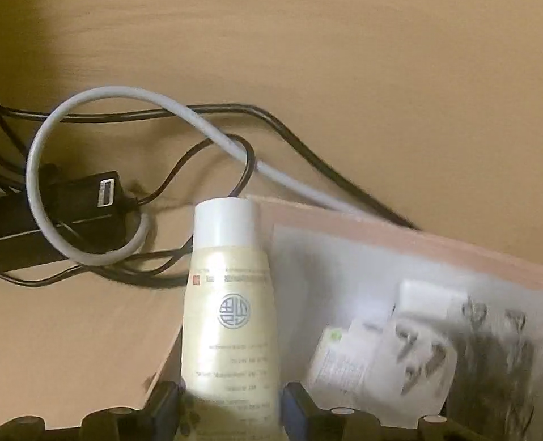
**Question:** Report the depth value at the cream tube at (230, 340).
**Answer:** About 0.128 metres.

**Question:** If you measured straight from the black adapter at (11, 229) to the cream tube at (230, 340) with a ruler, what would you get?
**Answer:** About 0.219 metres.

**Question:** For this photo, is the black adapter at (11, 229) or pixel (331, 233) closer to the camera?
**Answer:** Pixel (331, 233).

